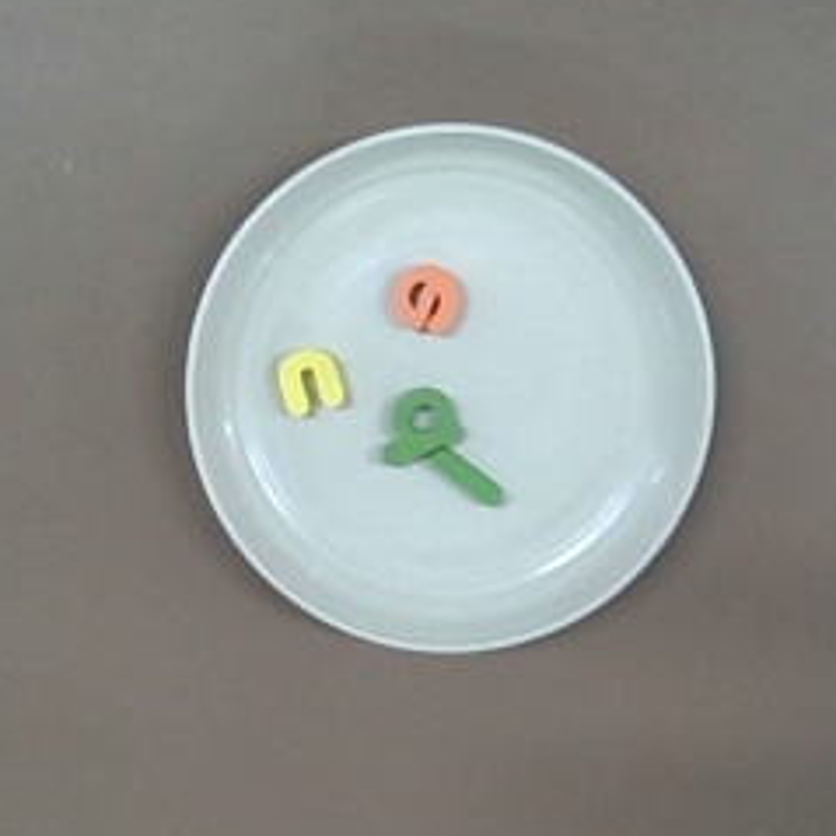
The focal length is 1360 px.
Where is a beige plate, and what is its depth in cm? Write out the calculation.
Position in the image: (589, 480)
Edges: (187, 388), (715, 388)
Size in the image = 715 - 187 = 528 px
Physical size ≈ 19.8 cm
Depth = focal length * physical size / size in the image = 1360 * 19.8 / 528 = 51.0 cm
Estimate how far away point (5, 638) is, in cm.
56.1
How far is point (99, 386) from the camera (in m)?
0.53
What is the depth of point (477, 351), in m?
0.52
